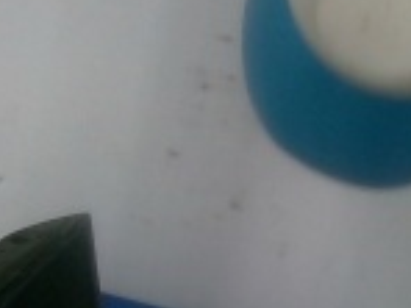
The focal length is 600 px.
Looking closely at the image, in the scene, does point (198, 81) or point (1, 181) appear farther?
point (1, 181)

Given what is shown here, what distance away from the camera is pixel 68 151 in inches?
16.15

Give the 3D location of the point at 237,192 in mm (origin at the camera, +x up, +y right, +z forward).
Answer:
(-25, 21, 388)

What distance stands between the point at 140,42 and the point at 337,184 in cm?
15.1

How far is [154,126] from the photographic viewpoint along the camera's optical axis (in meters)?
0.40

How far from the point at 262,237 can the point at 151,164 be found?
85mm

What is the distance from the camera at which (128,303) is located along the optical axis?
0.40m

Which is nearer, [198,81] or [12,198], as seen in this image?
[198,81]

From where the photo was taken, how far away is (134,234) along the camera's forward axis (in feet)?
1.33

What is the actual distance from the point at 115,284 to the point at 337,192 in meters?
0.16

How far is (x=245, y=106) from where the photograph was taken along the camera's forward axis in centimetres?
38.1

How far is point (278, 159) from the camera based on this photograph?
0.38 meters

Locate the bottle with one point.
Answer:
(370, 140)

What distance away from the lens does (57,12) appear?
15.80 inches

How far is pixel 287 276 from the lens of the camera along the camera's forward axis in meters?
0.39

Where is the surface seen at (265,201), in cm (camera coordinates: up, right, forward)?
(-3.0, 3.9, 38.5)

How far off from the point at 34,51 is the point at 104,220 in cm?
11.5
